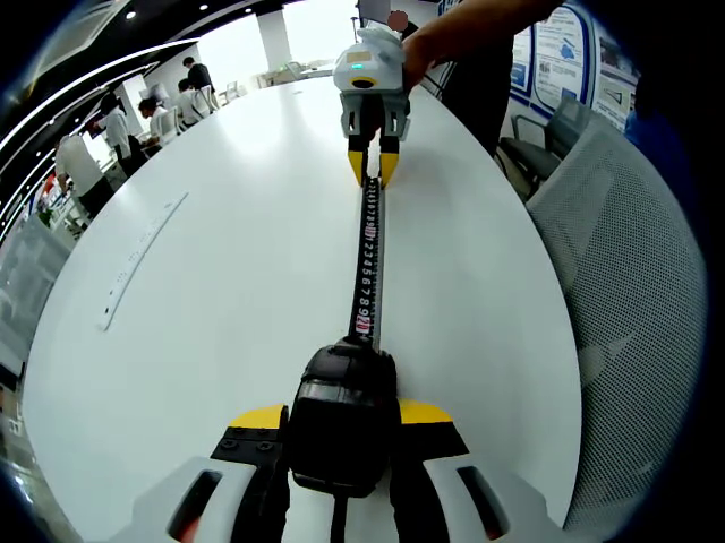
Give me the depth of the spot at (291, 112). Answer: About 59.0 cm from the camera.
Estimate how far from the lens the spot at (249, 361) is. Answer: The spot at (249, 361) sits about 18.2 cm away.
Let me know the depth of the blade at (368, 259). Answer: I'd estimate 22.5 cm.
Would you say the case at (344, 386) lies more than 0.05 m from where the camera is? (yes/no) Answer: yes
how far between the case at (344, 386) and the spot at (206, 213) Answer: I get 34.5 cm.
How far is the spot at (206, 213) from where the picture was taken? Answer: Close to 31.1 cm.
